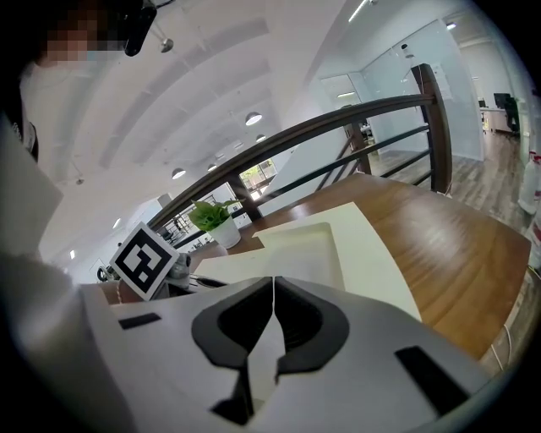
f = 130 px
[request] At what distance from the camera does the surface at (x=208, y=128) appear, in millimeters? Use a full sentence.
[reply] Along the camera's viewing axis, the surface at (x=208, y=128) is 3840 millimeters out.
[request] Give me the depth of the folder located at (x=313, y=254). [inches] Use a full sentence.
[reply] The range from the camera to the folder located at (x=313, y=254) is 9.6 inches.
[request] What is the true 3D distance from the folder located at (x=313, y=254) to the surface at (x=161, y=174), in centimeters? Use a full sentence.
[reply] Going straight from the folder located at (x=313, y=254) to the surface at (x=161, y=174) covers 593.5 centimeters.
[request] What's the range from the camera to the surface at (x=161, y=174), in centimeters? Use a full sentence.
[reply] Relative to the camera, the surface at (x=161, y=174) sits at a depth of 388.6 centimeters.
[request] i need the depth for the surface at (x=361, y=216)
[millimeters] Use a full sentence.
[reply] Looking through the camera, the surface at (x=361, y=216) is about 184 millimeters away.
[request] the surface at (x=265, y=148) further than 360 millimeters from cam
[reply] Yes
